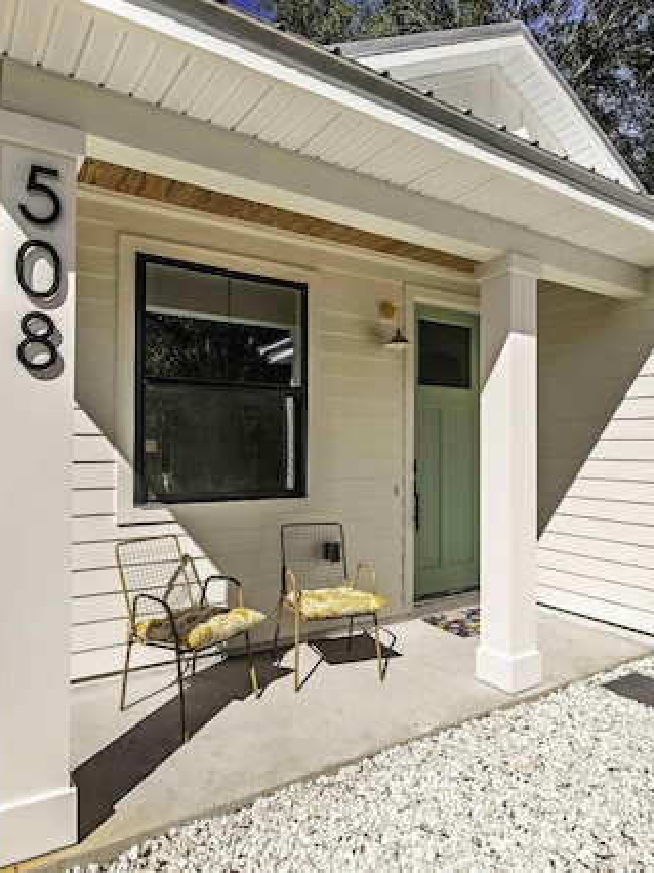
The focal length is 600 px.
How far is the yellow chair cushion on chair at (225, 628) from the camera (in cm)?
276.9
